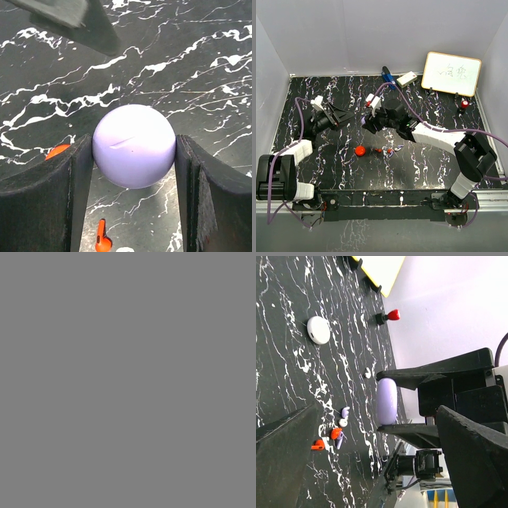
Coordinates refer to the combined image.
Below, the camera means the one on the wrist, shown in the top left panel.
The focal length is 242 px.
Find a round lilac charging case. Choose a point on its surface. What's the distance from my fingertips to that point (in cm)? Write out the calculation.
Where the fingertips would meet: pixel (136, 138), depth ≈ 14.9 cm
Round lilac charging case: pixel (133, 146), depth ≈ 13.1 cm
Ahead = object depth - fingertip depth = 13.1 - 14.9 = -1.8 cm
Right of the fingertips ≈ 0.0 cm
Down from the fingertips ≈ 0.2 cm
Total distance = √(ahead² + right² + down²) = √((-1.8)² + 0.0² + 0.2²) = 1.8 cm
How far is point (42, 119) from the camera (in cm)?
30.6
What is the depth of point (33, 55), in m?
0.33
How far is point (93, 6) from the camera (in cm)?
13.7
